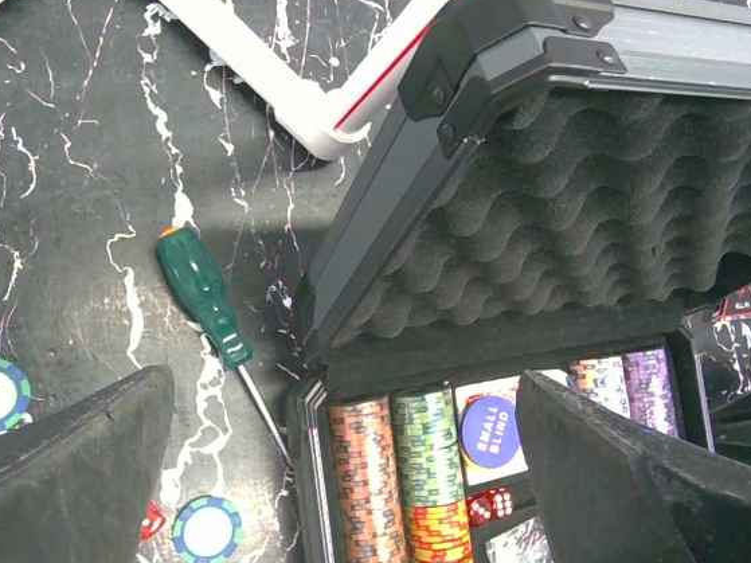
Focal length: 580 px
The photo places the green-handled screwdriver @ <203, 296> at a depth of 13.1 inches.
Relative to the jaws, the side-to-side position of the green-handled screwdriver @ <203, 296> is 3.2 inches left.
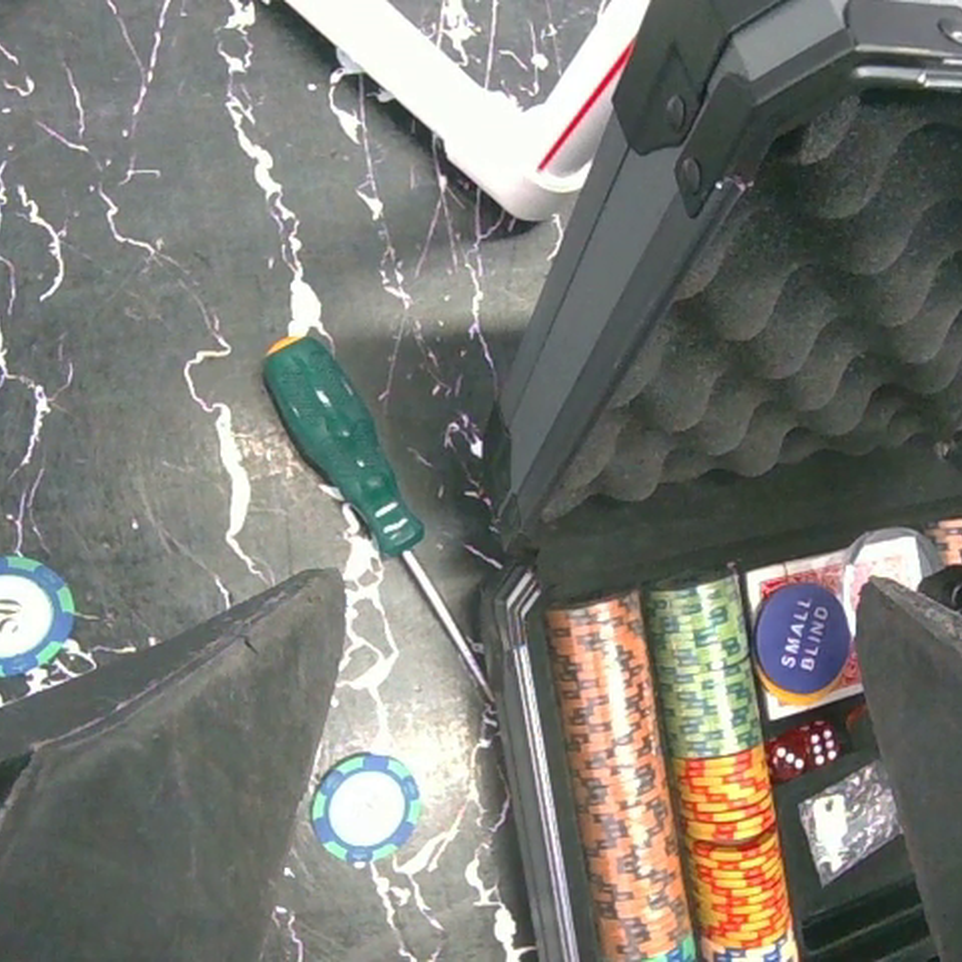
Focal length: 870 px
The photo places the green-handled screwdriver @ <343, 443> at a depth of 12.3 inches.
Relative to the jaws, the side-to-side position of the green-handled screwdriver @ <343, 443> is 3.7 inches left.
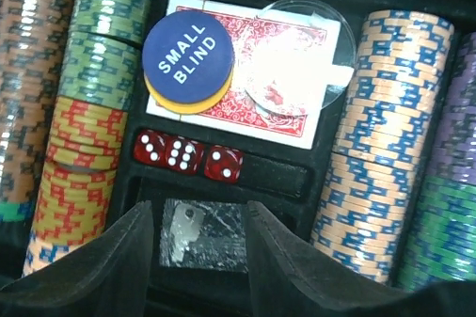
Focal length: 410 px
The photo places the red card deck @ <246, 108> at a depth of 8.3 inches.
Relative to the jaws, the side-to-side position of the red card deck @ <246, 108> is 1.0 inches right.
